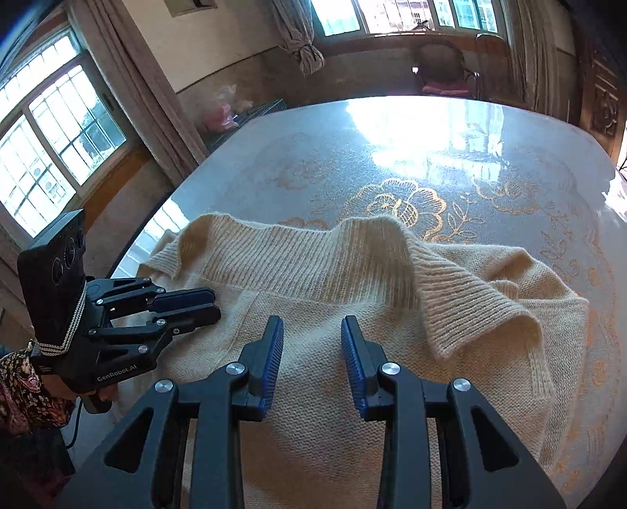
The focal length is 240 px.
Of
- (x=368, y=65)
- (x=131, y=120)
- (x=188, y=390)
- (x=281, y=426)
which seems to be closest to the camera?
(x=188, y=390)

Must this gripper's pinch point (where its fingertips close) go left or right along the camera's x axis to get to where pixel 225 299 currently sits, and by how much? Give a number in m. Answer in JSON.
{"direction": "left", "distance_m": 0.064}

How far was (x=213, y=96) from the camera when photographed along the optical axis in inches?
55.79

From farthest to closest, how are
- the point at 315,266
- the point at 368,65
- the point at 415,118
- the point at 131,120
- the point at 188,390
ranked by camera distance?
the point at 368,65 > the point at 131,120 > the point at 415,118 > the point at 315,266 > the point at 188,390

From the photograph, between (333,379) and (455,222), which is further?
(455,222)

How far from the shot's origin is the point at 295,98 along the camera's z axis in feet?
7.249

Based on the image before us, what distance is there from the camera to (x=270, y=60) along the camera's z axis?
1857mm

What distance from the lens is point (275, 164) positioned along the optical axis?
33.7cm

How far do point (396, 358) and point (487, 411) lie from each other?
0.068 metres

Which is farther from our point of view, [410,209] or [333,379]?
[410,209]

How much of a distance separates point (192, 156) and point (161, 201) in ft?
1.412

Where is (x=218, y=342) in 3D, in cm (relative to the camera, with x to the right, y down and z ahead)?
(-6.3, 5.6, 15.0)

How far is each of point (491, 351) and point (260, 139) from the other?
0.478 m

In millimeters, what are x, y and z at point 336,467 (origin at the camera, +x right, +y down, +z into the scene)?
(14, 106, 89)

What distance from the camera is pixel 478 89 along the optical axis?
118.3 cm

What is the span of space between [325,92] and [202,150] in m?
1.458

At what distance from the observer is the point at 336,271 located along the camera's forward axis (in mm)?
160

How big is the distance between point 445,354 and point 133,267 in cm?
42.9

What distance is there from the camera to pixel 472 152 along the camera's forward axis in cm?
22.7

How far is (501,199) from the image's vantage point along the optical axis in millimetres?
178

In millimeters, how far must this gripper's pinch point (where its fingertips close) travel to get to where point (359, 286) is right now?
42

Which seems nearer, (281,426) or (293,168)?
(281,426)

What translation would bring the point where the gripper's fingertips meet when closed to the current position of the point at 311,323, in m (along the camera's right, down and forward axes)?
(0.000, 0.001, 0.015)

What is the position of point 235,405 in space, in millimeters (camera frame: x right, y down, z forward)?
(-23, 45, 63)

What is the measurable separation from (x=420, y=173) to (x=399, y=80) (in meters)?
2.280

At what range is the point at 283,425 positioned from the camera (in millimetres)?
107

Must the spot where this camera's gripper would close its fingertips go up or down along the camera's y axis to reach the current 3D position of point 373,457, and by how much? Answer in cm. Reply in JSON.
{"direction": "down", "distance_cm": 6.3}
